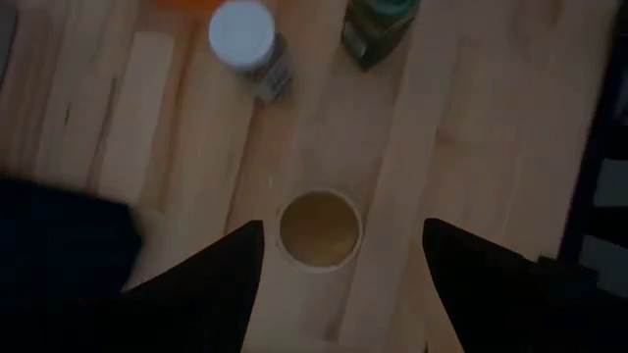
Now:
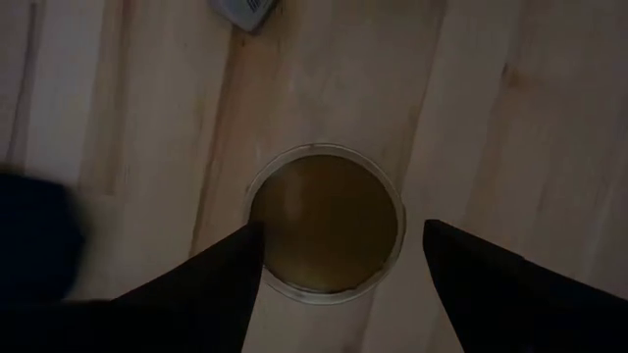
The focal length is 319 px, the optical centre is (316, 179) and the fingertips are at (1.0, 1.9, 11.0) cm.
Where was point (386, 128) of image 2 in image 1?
[357, 171]
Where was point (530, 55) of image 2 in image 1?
[453, 123]
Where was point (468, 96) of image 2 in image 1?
[413, 149]
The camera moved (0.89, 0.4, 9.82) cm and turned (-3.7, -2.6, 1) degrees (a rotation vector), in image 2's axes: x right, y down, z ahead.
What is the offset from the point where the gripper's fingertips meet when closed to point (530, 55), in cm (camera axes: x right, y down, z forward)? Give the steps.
In image 1: (453, 123)
Lens distortion: small
With the camera's turn undone = (453, 123) rotated by (3.7, 2.6, -1) degrees = (471, 97)
Parallax in x = 471 - 530 = -59 px
Pixels from centre = 471 - 316 = 155 px
Depth = (focal length * move right - pixels from centre * move ahead) / parallax = (319 * 0.89 - 155 * 9.82) / (-59) = (283.91 - 1522.1) / (-59) = -1238.19 / (-59) = 21.0 cm
Right of the camera ~ 14.3 cm
Down from the camera ~ -8.3 cm
From the fingertips = (right, down, depth) - fingertips = (14.3, -8.3, 21.0) - (1.0, 1.9, 11.0) = (13.3, -10.2, 10.0) cm
Between the fingers? no
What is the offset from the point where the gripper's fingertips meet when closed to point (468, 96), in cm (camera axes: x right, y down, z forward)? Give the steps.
In image 1: (413, 149)
Lens distortion: small
With the camera's turn undone = (413, 149) rotated by (3.7, 2.6, -1) degrees = (429, 126)
Parallax in x = 429 - 468 = -39 px
Pixels from centre = 429 - 316 = 113 px
Depth = (focal length * move right - pixels from centre * move ahead) / parallax = (319 * 0.89 - 113 * 9.82) / (-39) = (283.91 - 1109.66) / (-39) = -825.75 / (-39) = 21.2 cm
Right of the camera = (x - centre x) * depth / focal length = (468 - 316) * 21.2 / 319 = 10.1 cm
Down from the camera = (y - centre y) * depth / focal length = (96 - 179) * 21.2 / 319 = -5.5 cm
From the fingertips = (right, down, depth) - fingertips = (10.1, -5.5, 21.2) - (1.0, 1.9, 11.0) = (9.1, -7.4, 10.2) cm
Between the fingers? no
